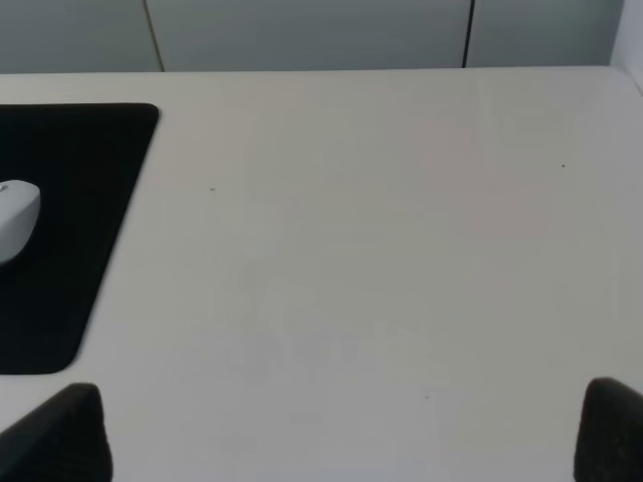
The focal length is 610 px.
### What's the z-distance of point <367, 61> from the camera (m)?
roughly 0.721 meters

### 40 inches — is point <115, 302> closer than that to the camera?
yes

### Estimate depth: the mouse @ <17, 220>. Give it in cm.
roughly 48.3 centimeters

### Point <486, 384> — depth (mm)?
roughly 409 millimeters

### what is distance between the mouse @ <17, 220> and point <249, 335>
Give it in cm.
roughly 21.0 centimeters

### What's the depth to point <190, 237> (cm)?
roughly 49.5 centimeters

